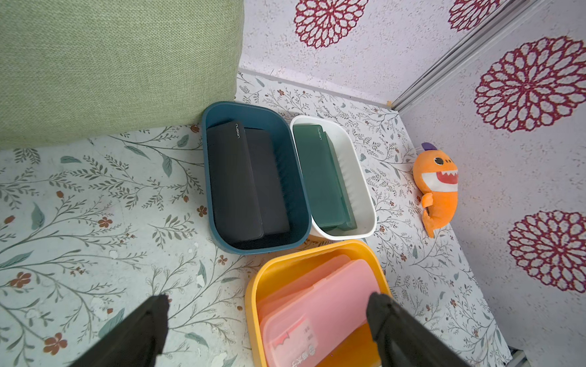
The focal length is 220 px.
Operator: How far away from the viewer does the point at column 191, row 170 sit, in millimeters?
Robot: 360 millimeters
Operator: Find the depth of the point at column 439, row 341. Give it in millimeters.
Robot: 64 millimeters
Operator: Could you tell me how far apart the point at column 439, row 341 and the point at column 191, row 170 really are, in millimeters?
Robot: 369 millimeters
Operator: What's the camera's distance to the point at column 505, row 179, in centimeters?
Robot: 65.1 centimeters
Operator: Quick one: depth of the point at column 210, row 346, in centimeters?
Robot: 28.4 centimeters
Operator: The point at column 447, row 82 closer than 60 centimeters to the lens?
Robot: no
